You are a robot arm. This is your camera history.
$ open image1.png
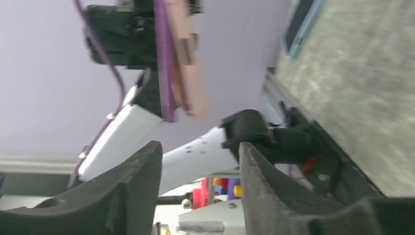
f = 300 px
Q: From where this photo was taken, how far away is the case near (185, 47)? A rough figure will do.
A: 20 centimeters
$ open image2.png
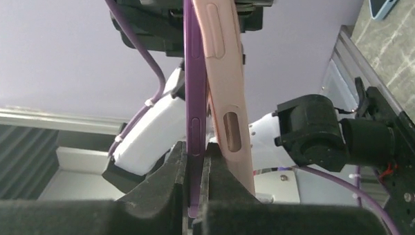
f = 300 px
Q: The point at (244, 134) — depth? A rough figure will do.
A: 11 centimeters
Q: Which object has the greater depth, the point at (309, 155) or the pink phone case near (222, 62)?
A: the point at (309, 155)
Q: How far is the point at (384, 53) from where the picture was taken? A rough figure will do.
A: 44 centimeters
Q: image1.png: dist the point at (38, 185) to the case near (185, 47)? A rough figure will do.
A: 89 centimeters
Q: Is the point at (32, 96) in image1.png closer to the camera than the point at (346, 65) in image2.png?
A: no
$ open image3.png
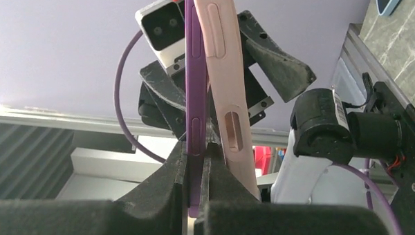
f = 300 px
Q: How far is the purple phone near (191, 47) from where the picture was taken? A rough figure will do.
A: 10 centimeters
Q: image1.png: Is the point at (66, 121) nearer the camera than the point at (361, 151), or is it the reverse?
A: the point at (361, 151)
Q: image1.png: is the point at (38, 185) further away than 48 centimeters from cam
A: yes
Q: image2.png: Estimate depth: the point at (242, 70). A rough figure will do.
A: 11 centimeters
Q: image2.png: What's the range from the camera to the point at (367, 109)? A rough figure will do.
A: 44 centimeters
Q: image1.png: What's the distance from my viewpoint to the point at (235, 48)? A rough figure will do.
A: 73 centimeters
